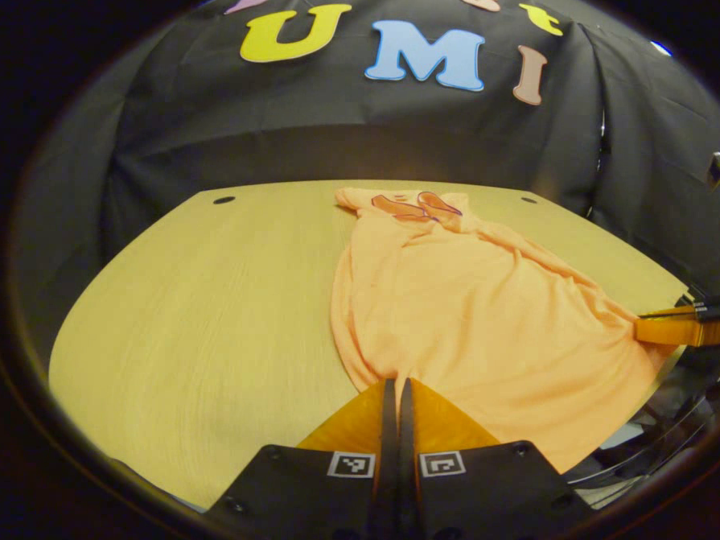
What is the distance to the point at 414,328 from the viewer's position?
207mm

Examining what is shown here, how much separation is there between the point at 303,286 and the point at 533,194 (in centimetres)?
90.6

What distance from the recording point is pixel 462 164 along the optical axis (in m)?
0.716

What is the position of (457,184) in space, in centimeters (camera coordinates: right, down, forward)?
(30.6, -31.5, 74.5)

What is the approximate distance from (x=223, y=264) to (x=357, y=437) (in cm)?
31.5

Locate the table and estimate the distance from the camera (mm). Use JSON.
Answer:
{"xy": [203, 295], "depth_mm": 261}

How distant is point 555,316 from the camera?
204 mm

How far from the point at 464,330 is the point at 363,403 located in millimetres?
129

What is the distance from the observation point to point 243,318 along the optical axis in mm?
231

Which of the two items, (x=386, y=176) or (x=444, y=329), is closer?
(x=444, y=329)

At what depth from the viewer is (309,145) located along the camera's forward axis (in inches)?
26.12

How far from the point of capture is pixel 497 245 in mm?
344

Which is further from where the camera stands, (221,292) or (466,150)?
(466,150)

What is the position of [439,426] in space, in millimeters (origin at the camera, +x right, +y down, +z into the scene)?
(31, 75, 86)

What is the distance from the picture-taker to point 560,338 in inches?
7.05

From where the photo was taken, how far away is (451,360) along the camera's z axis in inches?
6.89

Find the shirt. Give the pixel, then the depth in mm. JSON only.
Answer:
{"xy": [461, 303], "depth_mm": 234}

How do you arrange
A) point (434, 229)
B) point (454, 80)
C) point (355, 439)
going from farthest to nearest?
point (454, 80)
point (434, 229)
point (355, 439)

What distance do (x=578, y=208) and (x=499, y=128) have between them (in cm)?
55.3
